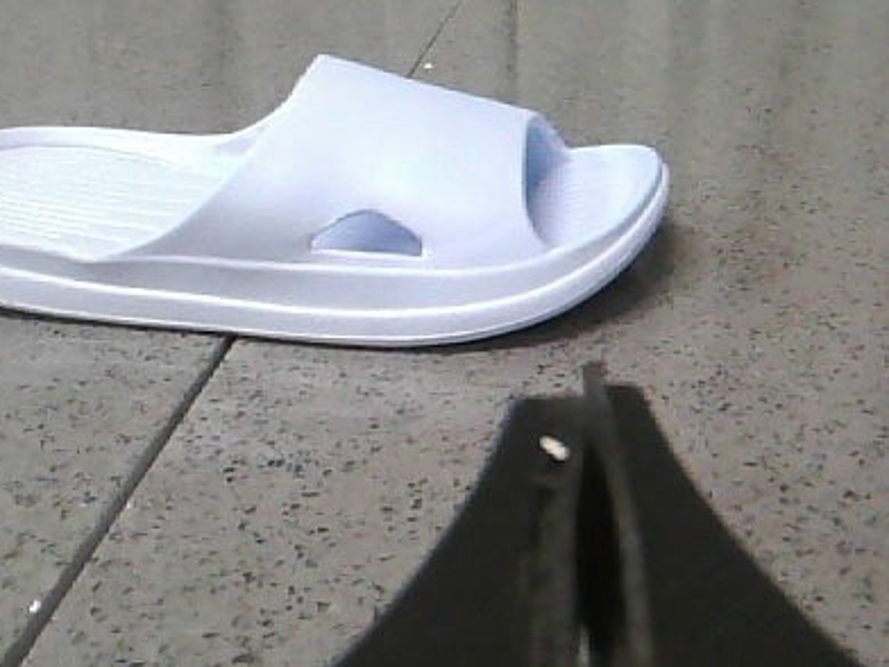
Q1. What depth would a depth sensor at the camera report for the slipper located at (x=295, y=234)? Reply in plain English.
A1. Approximately 31.1 centimetres.

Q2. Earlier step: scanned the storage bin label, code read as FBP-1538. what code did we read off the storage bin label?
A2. The storage bin label read FBP-1538.

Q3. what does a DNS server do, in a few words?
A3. Translates domain names into IP addresses

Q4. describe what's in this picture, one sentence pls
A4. A pale, open-toed slide slipper sits on a speckled grey tiled floor, with a dark gripper pointing toward it from the bottom of the frame.

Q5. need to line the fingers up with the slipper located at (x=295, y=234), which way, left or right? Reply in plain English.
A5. I'm going with left.

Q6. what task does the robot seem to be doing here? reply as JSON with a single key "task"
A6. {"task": "approaching a slipper on the floor, likely to pick it up"}

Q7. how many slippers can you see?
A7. There is one slipper in view.

